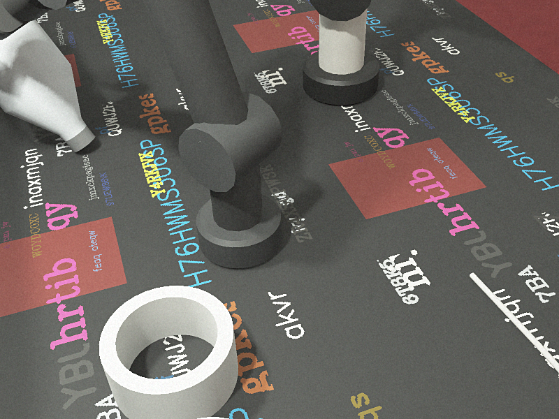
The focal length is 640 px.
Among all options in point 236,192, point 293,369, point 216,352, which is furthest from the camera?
point 236,192

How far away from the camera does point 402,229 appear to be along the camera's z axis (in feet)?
2.05

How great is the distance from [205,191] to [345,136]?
0.601ft

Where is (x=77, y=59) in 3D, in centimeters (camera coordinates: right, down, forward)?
(-28.7, -21.5, 91.2)

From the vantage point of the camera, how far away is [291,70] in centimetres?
86.9

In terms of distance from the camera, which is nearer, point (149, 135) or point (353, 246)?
point (353, 246)

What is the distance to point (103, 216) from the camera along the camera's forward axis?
65.4 cm

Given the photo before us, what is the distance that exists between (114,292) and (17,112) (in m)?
0.25

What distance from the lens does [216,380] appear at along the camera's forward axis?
0.46 metres

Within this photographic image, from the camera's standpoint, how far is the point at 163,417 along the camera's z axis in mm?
460

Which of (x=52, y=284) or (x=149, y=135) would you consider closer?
(x=52, y=284)

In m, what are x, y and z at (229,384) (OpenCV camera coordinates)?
(-0.038, 0.132, 0.483)

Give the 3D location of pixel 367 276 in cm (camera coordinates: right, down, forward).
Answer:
(8.0, 6.1, 58.1)

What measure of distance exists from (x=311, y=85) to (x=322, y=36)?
0.200 feet

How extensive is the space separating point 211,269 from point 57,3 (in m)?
0.26

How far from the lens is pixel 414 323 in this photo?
539 millimetres

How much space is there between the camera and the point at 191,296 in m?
0.51

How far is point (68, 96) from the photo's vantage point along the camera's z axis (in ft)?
2.29

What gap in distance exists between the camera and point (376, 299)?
0.56m

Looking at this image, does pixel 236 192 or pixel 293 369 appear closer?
pixel 293 369

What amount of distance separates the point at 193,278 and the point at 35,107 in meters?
0.27

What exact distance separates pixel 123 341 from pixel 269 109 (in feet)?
0.73

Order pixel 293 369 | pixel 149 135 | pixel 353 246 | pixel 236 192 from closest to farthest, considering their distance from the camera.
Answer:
pixel 293 369, pixel 236 192, pixel 353 246, pixel 149 135
